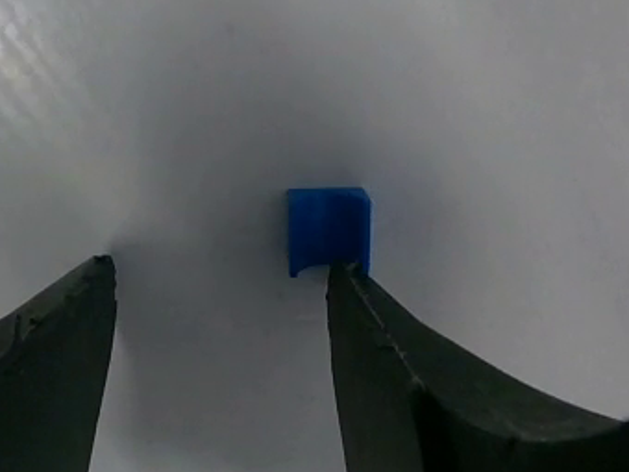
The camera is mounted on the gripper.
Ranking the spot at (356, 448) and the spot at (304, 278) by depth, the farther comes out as the spot at (304, 278).
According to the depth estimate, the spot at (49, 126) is 14 cm from the camera.
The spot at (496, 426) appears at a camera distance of 7 cm.
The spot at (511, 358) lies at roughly 16 cm from the camera.
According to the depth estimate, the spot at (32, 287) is 15 cm from the camera.
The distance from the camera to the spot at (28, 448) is 9 cm.
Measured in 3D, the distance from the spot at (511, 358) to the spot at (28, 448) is 11 cm.
